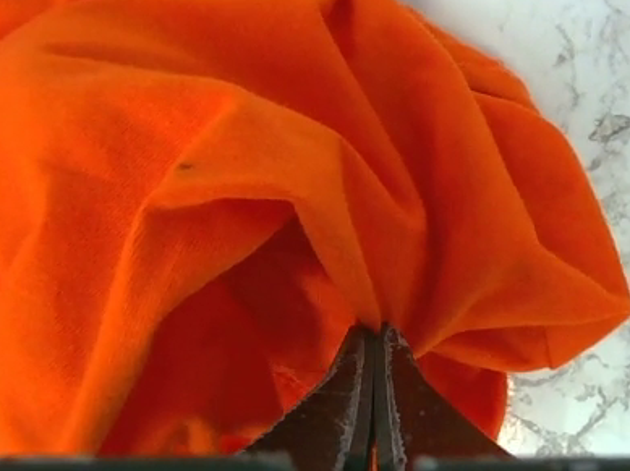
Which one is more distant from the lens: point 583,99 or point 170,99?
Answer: Point 583,99
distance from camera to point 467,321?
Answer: 0.160 m
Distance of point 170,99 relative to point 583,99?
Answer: 0.118 m
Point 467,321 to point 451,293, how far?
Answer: 0.009 m
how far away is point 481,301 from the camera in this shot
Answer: 0.157 m
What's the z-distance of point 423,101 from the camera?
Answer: 0.168 m
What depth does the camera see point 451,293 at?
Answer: 0.157 m
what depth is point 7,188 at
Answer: 0.164 m
